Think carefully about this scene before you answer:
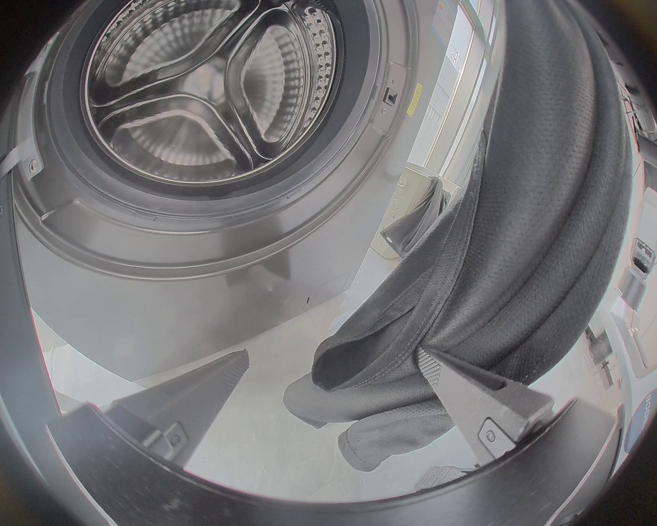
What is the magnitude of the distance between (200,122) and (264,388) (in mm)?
571

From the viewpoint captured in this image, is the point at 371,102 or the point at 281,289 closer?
the point at 371,102

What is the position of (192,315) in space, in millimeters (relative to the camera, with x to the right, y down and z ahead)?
(-196, 77, 213)

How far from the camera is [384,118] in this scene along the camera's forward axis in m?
0.197

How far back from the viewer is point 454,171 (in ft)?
5.172

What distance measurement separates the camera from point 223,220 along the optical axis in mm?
171

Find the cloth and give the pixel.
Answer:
(519, 225)

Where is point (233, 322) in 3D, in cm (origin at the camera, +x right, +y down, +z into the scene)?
(-16.6, 10.5, 28.2)

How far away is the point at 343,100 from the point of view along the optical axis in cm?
17.6

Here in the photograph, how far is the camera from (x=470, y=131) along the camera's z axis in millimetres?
1256

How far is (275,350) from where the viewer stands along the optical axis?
0.364 metres

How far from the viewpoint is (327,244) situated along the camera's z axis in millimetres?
305

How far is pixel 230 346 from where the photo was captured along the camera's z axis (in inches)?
13.02

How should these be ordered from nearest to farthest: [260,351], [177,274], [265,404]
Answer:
[177,274] < [265,404] < [260,351]

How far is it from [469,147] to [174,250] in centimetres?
239.4

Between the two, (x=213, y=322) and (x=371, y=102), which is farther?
(x=213, y=322)

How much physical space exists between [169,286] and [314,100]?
0.489 meters

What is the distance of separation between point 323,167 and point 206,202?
138mm
